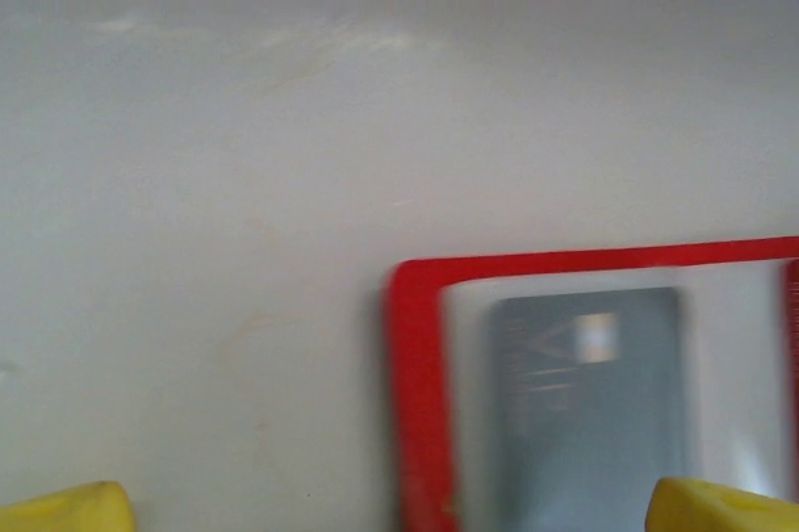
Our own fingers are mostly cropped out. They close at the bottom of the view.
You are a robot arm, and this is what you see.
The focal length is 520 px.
the dark grey VIP credit card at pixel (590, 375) left/right of gripper ... right
forward TCP travel left to the dark grey VIP credit card ... 4 centimetres
